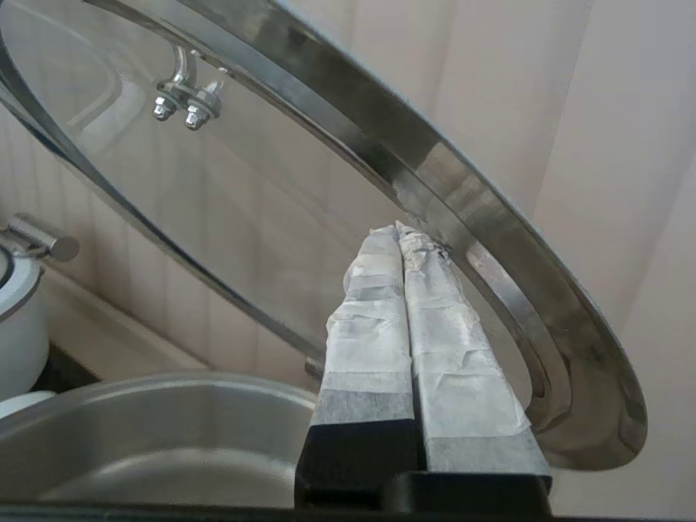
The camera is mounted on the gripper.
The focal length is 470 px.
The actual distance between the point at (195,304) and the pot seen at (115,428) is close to 193 mm.
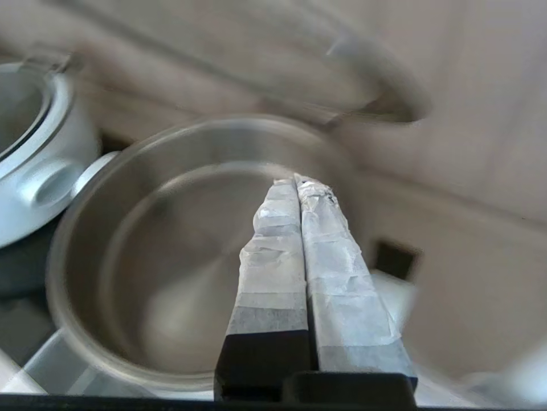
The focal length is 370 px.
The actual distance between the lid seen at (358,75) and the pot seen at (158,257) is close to 319 mm.
